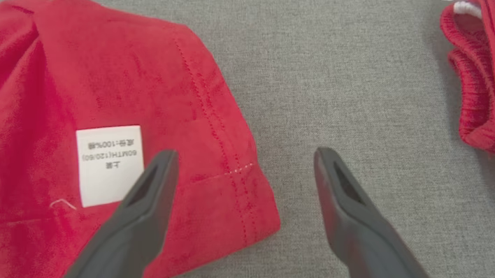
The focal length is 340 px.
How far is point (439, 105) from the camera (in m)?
0.203
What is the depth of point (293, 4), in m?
0.245
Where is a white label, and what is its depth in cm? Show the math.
Position in the image: (109, 145)
Edge pixels: (107, 127), (113, 201)
Size in the image = sqrt((113 - 107)^2 + (201 - 127)^2) = 74 px
Actual size ≈ 3.2 cm
Depth = focal length * actual size / size in the image = 340 * 3.2 / 74 = 14.7 cm
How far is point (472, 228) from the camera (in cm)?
17.2
